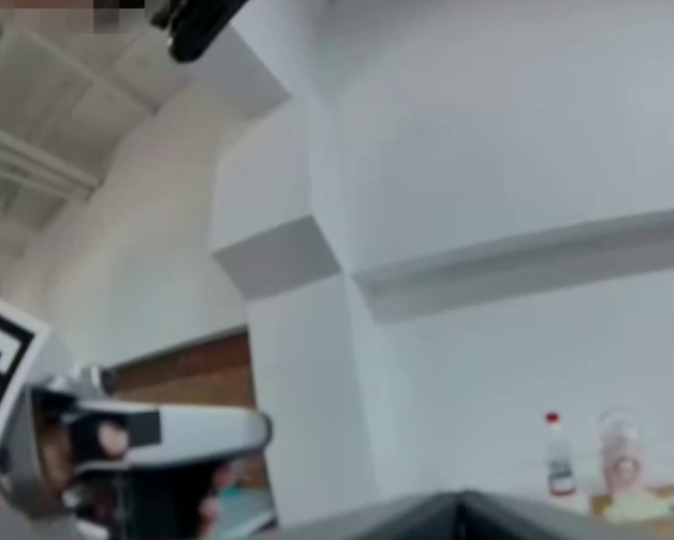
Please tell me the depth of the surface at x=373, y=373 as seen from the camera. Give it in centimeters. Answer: I'd say 100.6 centimeters.
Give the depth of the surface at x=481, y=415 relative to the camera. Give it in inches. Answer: Roughly 34.2 inches from the viewpoint.
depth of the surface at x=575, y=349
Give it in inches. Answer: The surface at x=575, y=349 sits about 30.4 inches away.
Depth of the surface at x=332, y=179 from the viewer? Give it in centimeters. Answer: It's roughly 114.4 centimeters from the lens.
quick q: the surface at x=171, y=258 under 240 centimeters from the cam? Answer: Yes.
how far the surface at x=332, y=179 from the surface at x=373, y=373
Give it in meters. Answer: Around 0.664 meters.
